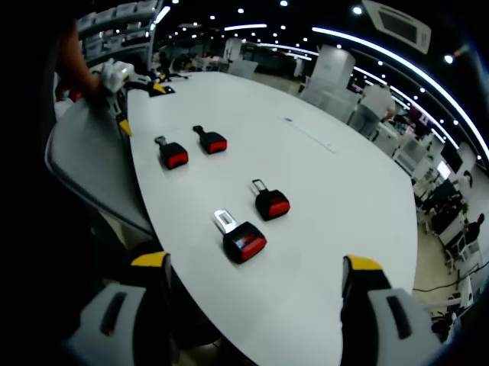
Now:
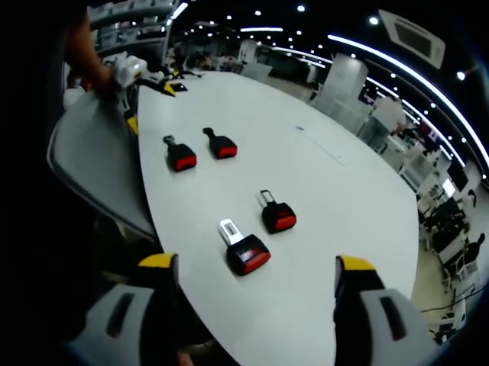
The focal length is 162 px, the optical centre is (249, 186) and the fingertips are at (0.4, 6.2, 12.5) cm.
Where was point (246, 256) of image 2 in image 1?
[242, 243]
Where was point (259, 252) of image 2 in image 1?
[255, 238]
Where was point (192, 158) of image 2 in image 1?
[184, 154]
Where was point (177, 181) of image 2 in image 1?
[170, 178]
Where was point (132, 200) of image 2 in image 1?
[128, 198]
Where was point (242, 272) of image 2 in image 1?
[239, 259]
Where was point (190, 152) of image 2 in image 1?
[181, 149]
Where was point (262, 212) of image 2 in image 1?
[255, 200]
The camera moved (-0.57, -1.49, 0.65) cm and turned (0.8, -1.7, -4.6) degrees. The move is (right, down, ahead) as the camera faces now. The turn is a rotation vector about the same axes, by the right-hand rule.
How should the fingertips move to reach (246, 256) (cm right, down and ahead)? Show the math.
Match in image 1: (242, 243)
Lens distortion: too large to triangulate
Depth by eye ≈ 19.5 cm
Right of the camera ≈ -0.4 cm
Down from the camera ≈ 9.2 cm
Offset = (right, down, depth) − fingertips = (-0.4, 9.2, 19.5) − (0.4, 6.2, 12.5) = (-0.8, 3.0, 7.0) cm
Would closing now pinch that exact spot? no
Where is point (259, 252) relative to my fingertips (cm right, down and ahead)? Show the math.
Match in image 1: (255, 238)
Lens distortion: too large to triangulate
Depth by eye ≈ 20.5 cm
Right of the camera ≈ 1.3 cm
Down from the camera ≈ 8.9 cm
Offset = (right, down, depth) − fingertips = (1.3, 8.9, 20.5) − (0.4, 6.2, 12.5) = (0.9, 2.7, 8.0) cm
Would closing now pinch that exact spot? no
